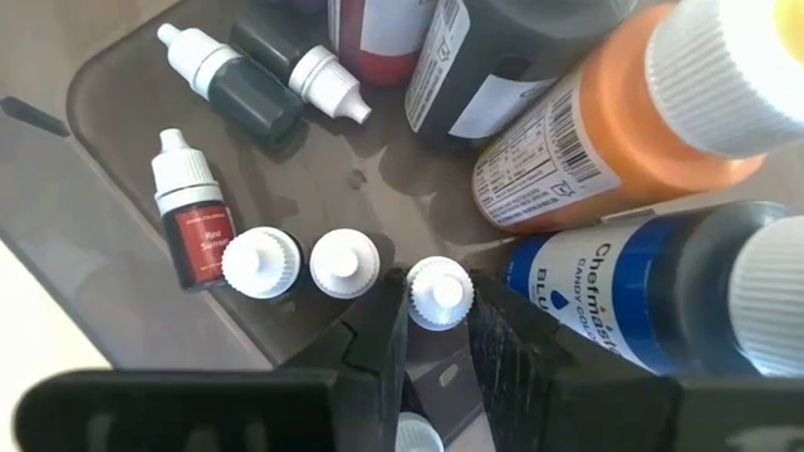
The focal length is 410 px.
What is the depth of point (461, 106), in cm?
10.5
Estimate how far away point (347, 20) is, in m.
0.114
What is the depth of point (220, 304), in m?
0.133
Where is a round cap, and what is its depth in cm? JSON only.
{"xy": [766, 283], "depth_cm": 5.9}
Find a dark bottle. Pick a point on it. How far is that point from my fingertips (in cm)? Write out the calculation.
Where the fingertips would meet: pixel (440, 294), depth ≈ 10.9 cm
Dark bottle: pixel (194, 211), depth ≈ 11.9 cm
Ahead = object depth − fingertip depth = 11.9 − 10.9 = 1.0 cm
Right of the fingertips ≈ -7.1 cm
Down from the fingertips ≈ -2.3 cm
Distance = √(ahead² + right² + down²) = √(1.0² + (-7.1)² + (-2.3)²) = 7.5 cm
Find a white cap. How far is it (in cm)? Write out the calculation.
Location: (322, 82)
Opposite edges: (299, 60), (365, 119)
Apparent size = √((365 − 299)² + (119 − 60)²) = 89 px
Actual size ≈ 2.7 cm
Distance from the camera = focal length × actual size / apparent size = 410 × 2.7 / 89 = 12.4 cm
